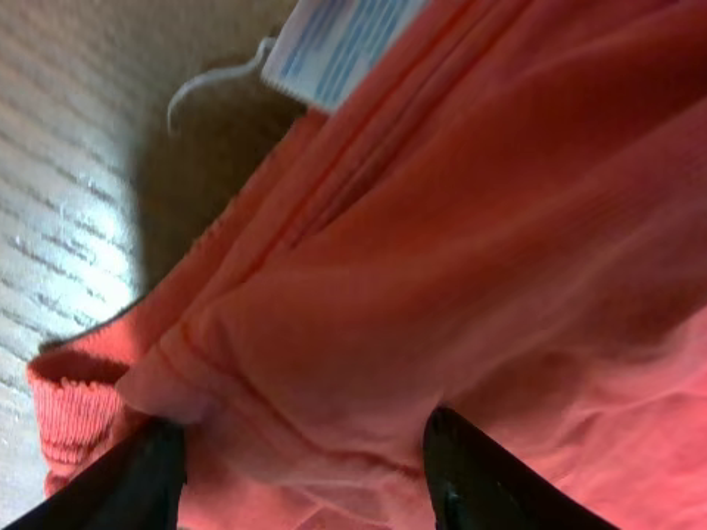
### In a straight line, how far is the orange cloth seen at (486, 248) from the fingertips (mm)?
51

### How much does the wrist need to advance for the fingertips to be even with the small white label (mm)?
17

### The gripper should point straight at the small white label. How far must it move in each in-plane direction (mm)?
right by 6, then up by 72

